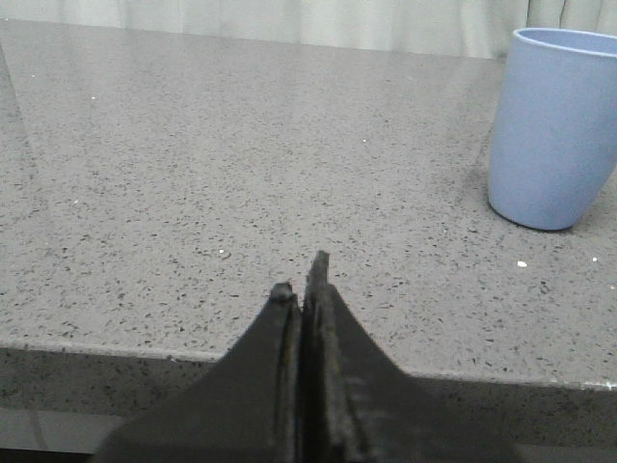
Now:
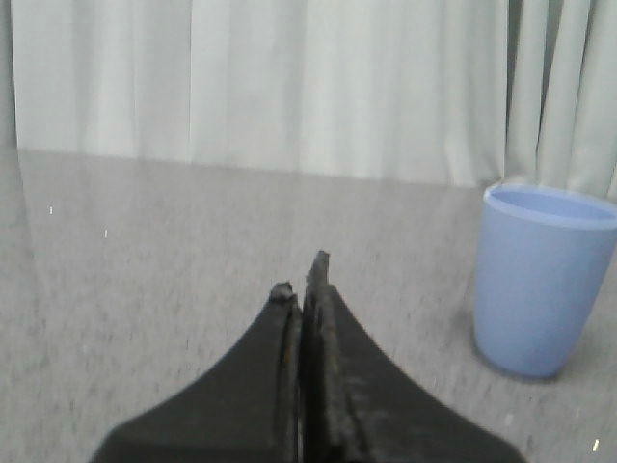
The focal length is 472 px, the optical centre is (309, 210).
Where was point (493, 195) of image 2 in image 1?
[522, 35]
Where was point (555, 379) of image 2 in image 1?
[571, 231]
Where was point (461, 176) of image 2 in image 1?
[477, 45]
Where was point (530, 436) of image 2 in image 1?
[544, 281]
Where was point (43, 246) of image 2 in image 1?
[29, 111]
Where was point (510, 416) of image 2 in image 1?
[523, 263]
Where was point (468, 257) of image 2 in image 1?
[481, 122]
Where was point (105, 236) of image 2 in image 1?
[94, 103]
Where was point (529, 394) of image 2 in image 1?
[543, 244]
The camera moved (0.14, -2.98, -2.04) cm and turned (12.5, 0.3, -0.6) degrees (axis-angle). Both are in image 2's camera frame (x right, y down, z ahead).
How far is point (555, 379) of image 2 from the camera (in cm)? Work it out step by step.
In image 1: (571, 231)
Lens distortion: small
Corrected for the turn = (571, 231) rotated by (-12.5, -0.3, 0.6) degrees = (576, 340)
Shift in y = 340 - 379 = -39 px
Pixels from centre = 340 - 210 = 130 px
Depth = (focal length * move down - pixels from centre * move ahead) / shift = (472 * (-2.98) - 130 * (-2.04)) / (-39) = (-1406.56 - (-265.2)) / (-39) = -1141.36 / (-39) = 29.3 cm
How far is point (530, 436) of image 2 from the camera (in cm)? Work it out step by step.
In image 1: (544, 281)
Lens distortion: small
Corrected for the turn = (544, 281) rotated by (-12.5, -0.3, 0.6) degrees = (554, 394)
Shift in y = 394 - 436 = -42 px
Pixels from centre = 394 - 210 = 184 px
Depth = (focal length * move down - pixels from centre * move ahead) / shift = (472 * (-2.98) - 184 * (-2.04)) / (-42) = (-1406.56 - (-375.36)) / (-42) = -1031.2 / (-42) = 24.6 cm
